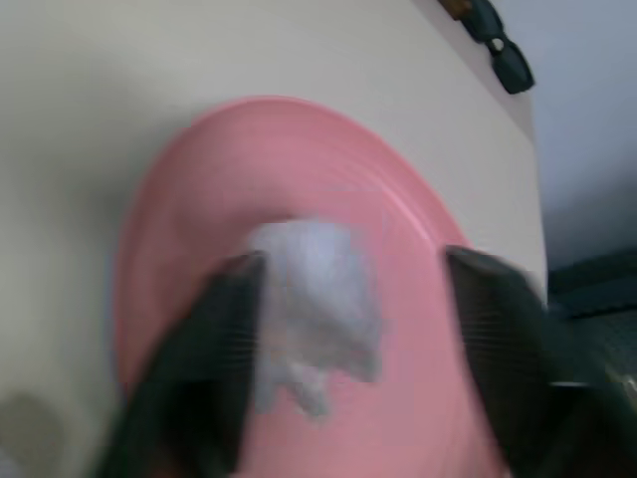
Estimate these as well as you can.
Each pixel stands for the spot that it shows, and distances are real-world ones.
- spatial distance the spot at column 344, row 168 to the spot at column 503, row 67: 44.3 centimeters.
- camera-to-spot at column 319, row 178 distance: 20.6 centimeters.
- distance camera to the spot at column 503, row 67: 53.5 centimeters.
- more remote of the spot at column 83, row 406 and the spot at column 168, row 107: The spot at column 168, row 107.
